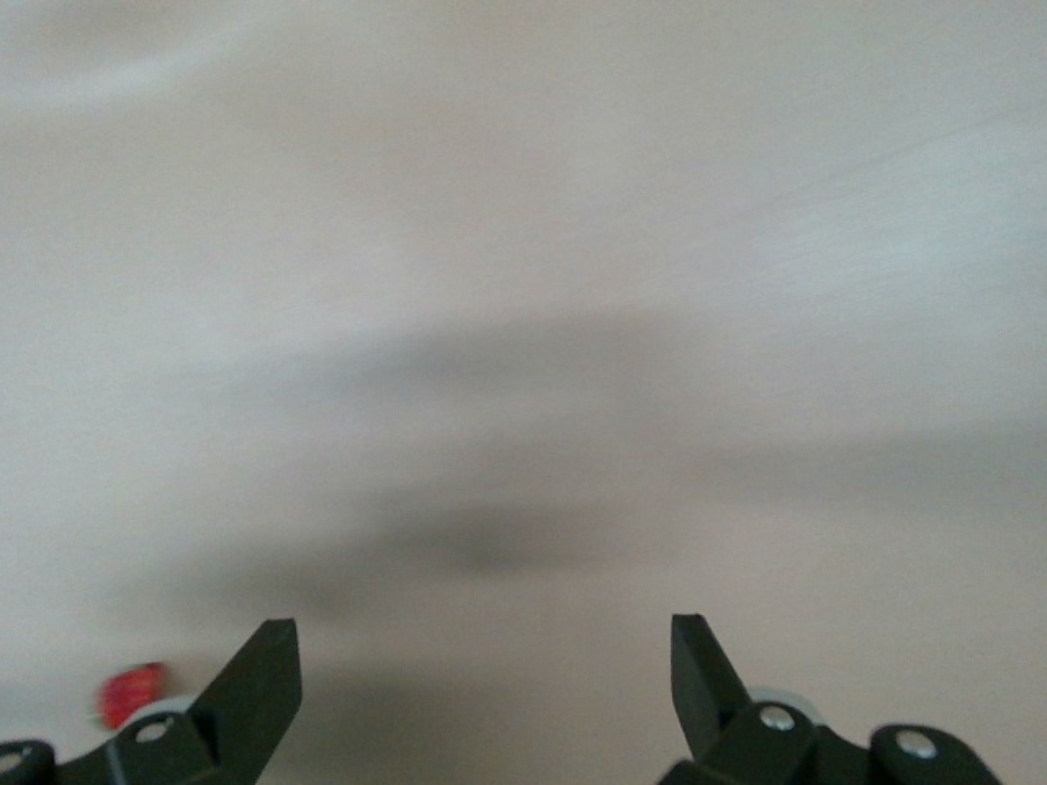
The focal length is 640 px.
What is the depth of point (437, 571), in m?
0.32
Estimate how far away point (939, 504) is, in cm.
26.5
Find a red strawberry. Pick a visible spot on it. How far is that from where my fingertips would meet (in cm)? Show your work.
Where the fingertips would meet: at (485, 625), depth ≈ 16.4 cm
Red strawberry: at (133, 687), depth ≈ 36.9 cm
Forward = object depth - fingertip depth = 36.9 - 16.4 = 20.5 cm
Right of the fingertips ≈ -22.2 cm
Down from the fingertips ≈ 11.3 cm
Straight-line distance = √(forward² + right² + down²) = √(20.5² + (-22.2)² + 11.3²) = 32.3 cm
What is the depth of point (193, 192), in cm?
31.6
